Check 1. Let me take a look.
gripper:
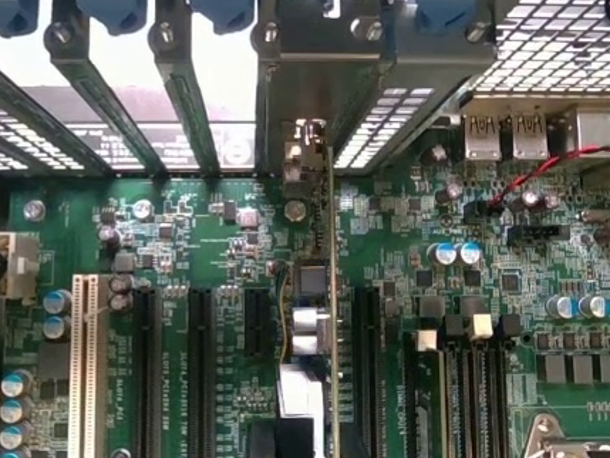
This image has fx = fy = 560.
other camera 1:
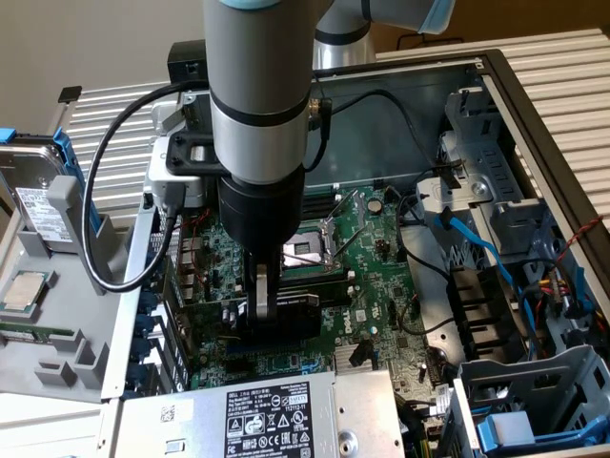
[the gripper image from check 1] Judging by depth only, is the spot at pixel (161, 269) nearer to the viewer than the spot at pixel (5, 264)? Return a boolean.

false

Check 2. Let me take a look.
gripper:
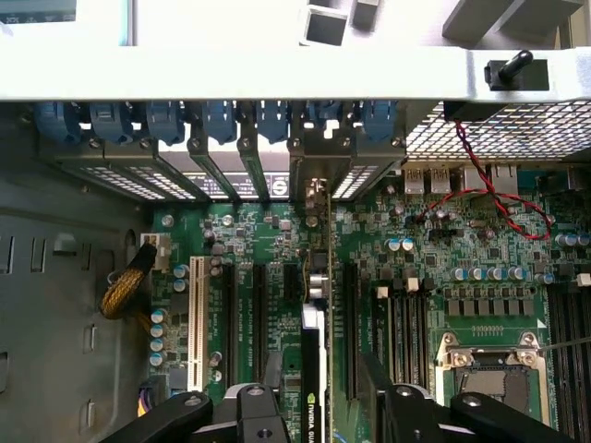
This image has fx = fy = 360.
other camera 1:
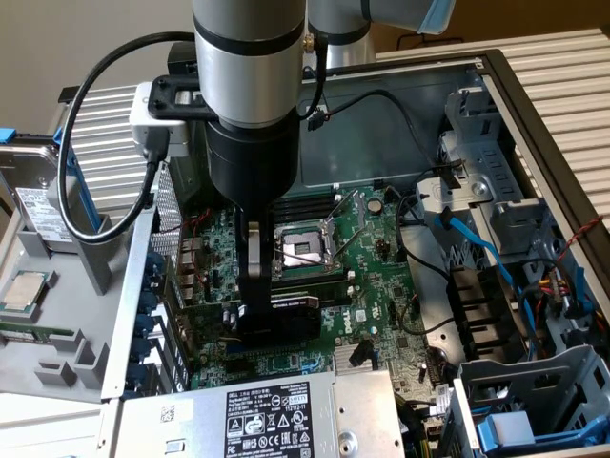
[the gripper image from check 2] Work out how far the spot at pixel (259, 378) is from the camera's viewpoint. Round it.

around 24 centimeters

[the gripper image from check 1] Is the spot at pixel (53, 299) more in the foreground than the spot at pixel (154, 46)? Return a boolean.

false

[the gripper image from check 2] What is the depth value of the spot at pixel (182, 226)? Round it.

around 25 centimeters

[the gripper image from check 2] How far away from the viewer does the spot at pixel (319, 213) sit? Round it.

around 24 centimeters

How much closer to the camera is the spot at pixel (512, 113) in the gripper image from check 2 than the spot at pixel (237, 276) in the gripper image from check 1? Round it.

5 centimeters

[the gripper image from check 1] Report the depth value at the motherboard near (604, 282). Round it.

around 22 centimeters

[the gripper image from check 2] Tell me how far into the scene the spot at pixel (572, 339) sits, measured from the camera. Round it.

around 25 centimeters

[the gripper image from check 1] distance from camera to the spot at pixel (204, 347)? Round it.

around 21 centimeters

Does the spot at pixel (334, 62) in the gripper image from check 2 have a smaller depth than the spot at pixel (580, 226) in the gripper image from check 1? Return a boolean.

true

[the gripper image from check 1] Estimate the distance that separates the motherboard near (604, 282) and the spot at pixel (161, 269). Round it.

around 17 centimeters

